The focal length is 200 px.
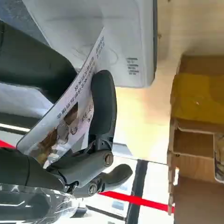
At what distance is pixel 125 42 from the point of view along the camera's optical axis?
14.4 cm

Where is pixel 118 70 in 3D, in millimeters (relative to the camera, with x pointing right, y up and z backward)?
(5, 36, -178)

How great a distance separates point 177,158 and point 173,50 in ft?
0.451

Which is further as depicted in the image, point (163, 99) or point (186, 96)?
point (163, 99)

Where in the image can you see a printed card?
(69, 112)

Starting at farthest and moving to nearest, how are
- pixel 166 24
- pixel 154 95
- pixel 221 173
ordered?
pixel 154 95 → pixel 166 24 → pixel 221 173

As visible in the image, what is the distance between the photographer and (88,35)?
14.6cm

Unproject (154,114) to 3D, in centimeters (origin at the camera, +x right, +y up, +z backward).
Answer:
(6.3, -0.3, -31.2)

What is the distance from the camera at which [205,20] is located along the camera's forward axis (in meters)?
0.154

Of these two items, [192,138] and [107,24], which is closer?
[107,24]

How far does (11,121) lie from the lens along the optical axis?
293.0 centimetres

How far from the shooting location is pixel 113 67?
0.175m

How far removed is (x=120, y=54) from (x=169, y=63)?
0.218ft

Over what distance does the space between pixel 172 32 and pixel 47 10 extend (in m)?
0.099

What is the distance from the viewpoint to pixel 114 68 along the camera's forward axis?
6.97 inches

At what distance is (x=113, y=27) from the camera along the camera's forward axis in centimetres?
13.4

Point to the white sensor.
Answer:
[115,42]

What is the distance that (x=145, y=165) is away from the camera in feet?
10.528

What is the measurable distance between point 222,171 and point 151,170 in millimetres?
3262
